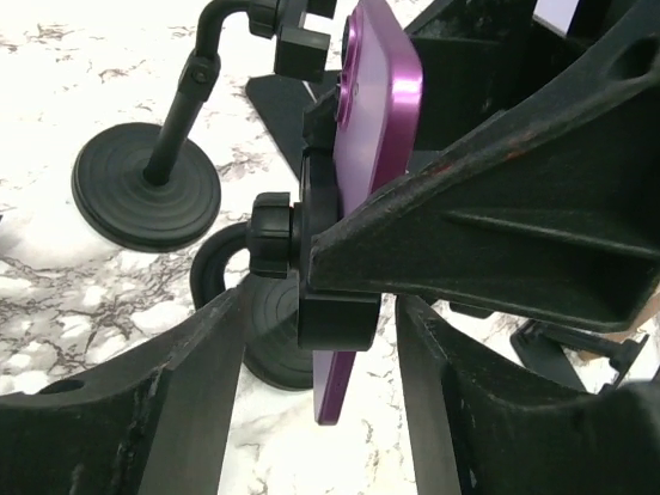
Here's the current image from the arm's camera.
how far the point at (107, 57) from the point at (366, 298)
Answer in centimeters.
I get 39.4 centimeters.
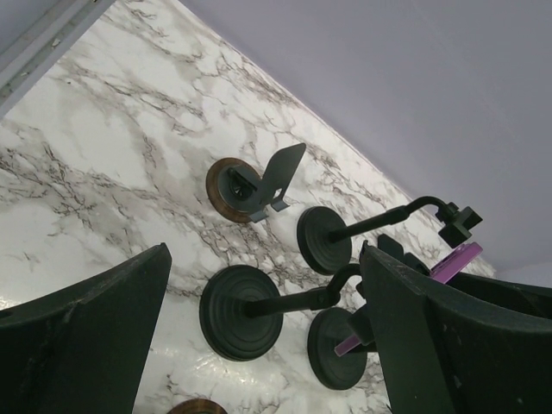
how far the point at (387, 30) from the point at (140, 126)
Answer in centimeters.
I get 38.3 centimeters.
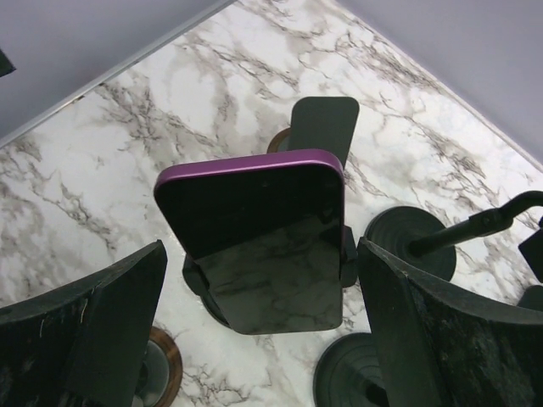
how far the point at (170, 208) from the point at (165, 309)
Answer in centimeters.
I get 26.1 centimeters.
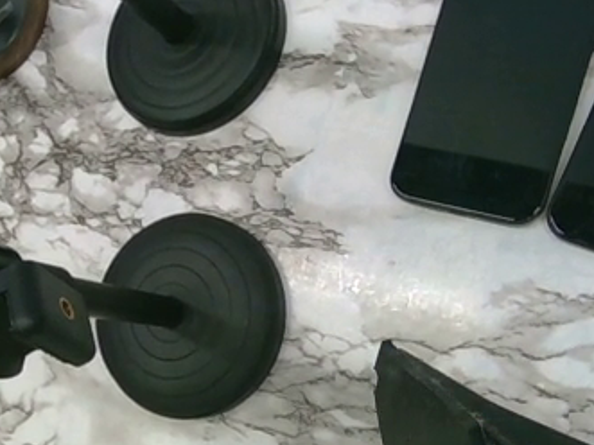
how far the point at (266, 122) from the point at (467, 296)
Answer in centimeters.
I get 14.2 centimeters.
